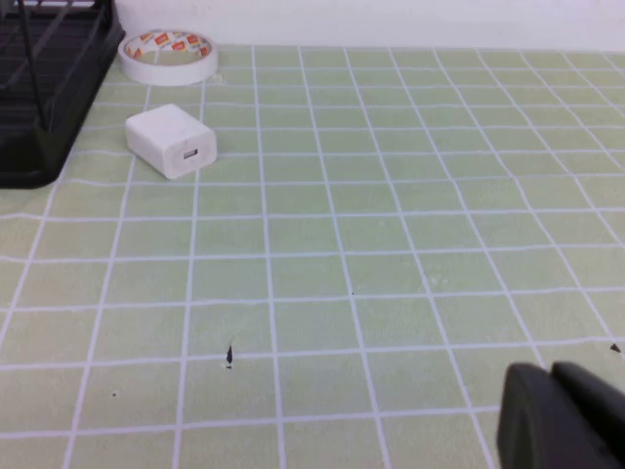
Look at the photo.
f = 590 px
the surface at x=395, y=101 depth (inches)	22.0
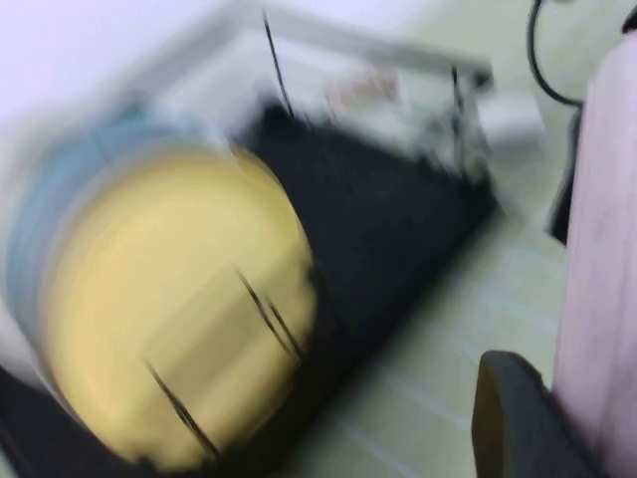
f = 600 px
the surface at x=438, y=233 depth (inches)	19.6
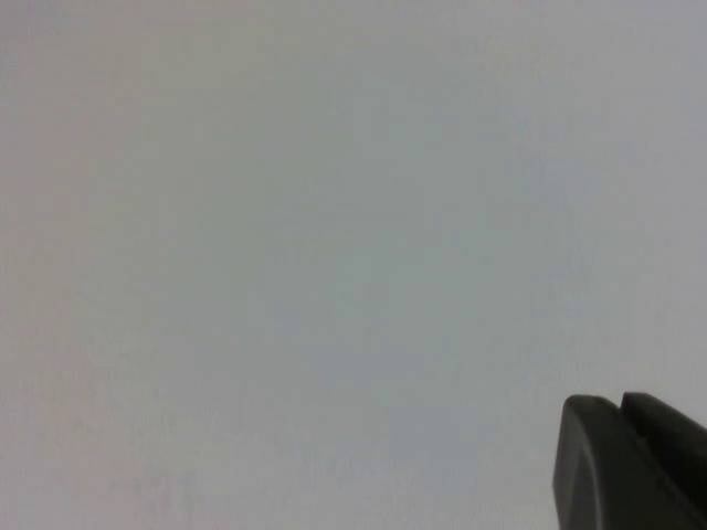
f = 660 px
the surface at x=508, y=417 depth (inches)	12.0
